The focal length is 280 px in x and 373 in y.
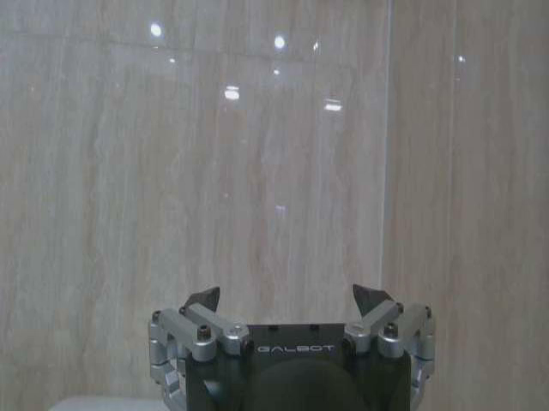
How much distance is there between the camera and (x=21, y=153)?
0.665 meters

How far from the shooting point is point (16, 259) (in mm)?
649

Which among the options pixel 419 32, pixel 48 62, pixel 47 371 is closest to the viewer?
pixel 419 32

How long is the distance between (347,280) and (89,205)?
24.76 inches

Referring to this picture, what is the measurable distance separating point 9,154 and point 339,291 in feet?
2.722

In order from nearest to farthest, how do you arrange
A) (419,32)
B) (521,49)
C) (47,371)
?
1. (521,49)
2. (419,32)
3. (47,371)

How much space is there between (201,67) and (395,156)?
490 mm

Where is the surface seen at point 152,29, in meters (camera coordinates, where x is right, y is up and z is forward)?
(-0.316, 0.344, 0.703)

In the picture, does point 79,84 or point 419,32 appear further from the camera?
point 79,84

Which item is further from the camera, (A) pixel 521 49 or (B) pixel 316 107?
(B) pixel 316 107

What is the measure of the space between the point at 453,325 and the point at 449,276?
54mm

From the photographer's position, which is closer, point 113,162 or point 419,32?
point 419,32

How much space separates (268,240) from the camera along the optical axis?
0.656 m

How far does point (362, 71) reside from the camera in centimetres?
70.1

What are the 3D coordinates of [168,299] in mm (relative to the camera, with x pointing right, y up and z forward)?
(-253, -160, 650)

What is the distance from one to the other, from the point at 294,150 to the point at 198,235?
0.900 feet

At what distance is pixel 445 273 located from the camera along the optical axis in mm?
425

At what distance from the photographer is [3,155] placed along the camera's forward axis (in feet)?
2.182

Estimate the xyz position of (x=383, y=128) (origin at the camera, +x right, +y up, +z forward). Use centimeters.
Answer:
(26.7, 14.9, 68.4)

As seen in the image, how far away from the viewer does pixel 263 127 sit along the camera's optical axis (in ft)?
2.197

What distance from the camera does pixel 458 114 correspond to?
1.373 feet

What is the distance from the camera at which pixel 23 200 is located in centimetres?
65.6

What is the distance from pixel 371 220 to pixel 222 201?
1.169ft
